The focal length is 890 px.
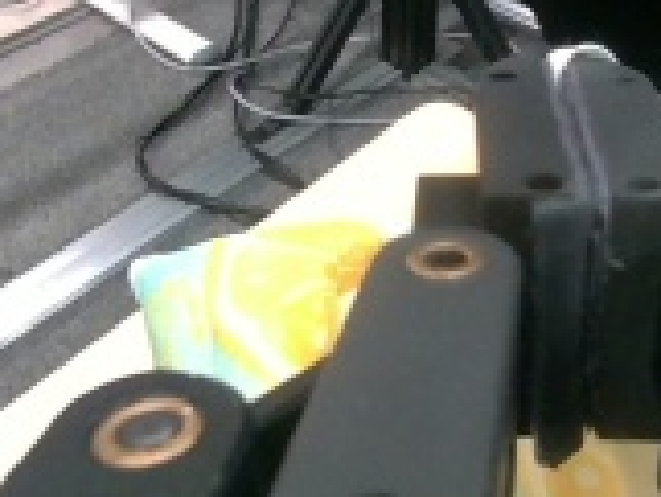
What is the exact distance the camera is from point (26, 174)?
1545 millimetres

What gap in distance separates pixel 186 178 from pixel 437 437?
1482mm

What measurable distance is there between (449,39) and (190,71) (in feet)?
1.633

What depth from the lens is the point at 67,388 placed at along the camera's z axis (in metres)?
0.514

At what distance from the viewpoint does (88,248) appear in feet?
4.640

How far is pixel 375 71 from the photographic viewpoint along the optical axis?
67.20 inches

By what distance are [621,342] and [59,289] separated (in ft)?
4.388

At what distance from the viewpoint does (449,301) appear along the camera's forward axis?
0.077 meters

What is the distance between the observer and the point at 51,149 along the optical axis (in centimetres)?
158.6

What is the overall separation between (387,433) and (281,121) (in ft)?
5.121

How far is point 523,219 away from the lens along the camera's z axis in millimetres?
90

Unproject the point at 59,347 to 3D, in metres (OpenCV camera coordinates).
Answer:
(-0.359, 0.132, 1.302)

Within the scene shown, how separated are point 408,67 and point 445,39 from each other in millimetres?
130

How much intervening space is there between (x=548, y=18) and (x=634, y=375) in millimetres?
1615

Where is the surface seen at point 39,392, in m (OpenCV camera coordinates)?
(-0.152, 0.076, 0.515)

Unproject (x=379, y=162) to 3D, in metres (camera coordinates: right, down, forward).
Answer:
(0.036, -0.061, 0.629)

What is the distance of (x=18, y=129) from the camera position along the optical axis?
1627 mm

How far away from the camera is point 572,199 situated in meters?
0.088
